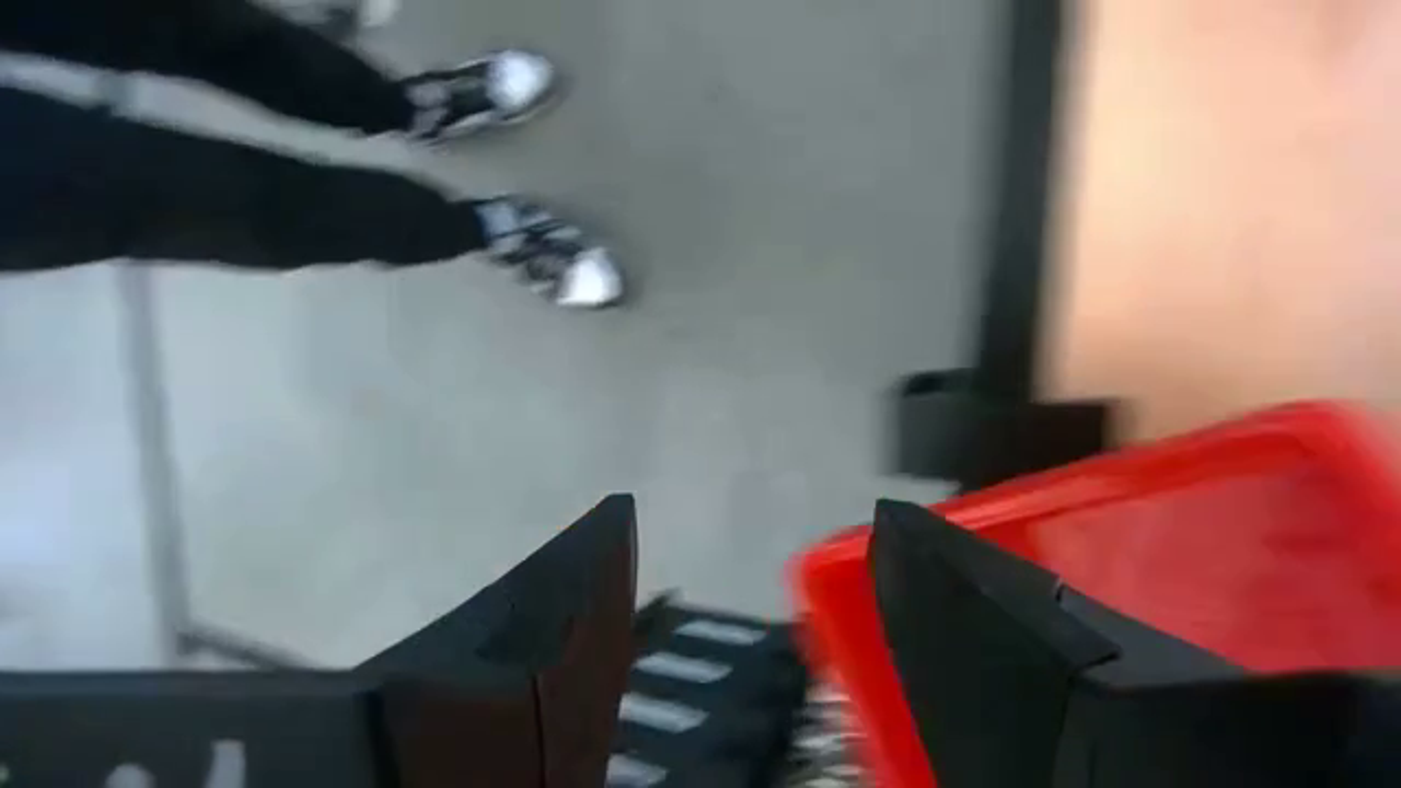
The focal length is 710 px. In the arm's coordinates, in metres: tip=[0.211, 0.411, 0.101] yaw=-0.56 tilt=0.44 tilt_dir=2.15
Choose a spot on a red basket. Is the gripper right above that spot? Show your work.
Red basket: pixel (1218, 528)
Where the gripper would land: (878, 402)
Gap right in the picture ≈ 0.082 m
Gap up in the picture ≈ -0.022 m
Picture right, in the arm's axes = (cos(yaw), sin(yaw)) = (cos(-0.56), sin(-0.56)) = (0.847, -0.531)
Picture up, in the arm's axes = (-sin(yaw), cos(yaw)) = (0.531, 0.847)
Move = gap right · picture right + gap up · picture up = 0.082 · (0.847, -0.531) + (-0.022) · (0.531, 0.847) = (0.058, -0.062) m
New position = tip + move = (0.211, 0.411) + (0.058, -0.062) = (0.269, 0.349) m
Length of the move = √(0.058² + (-0.062)²) = 0.085 m
Lined up (within 0.02 m)? 0.085 ≥ 0.02, so no
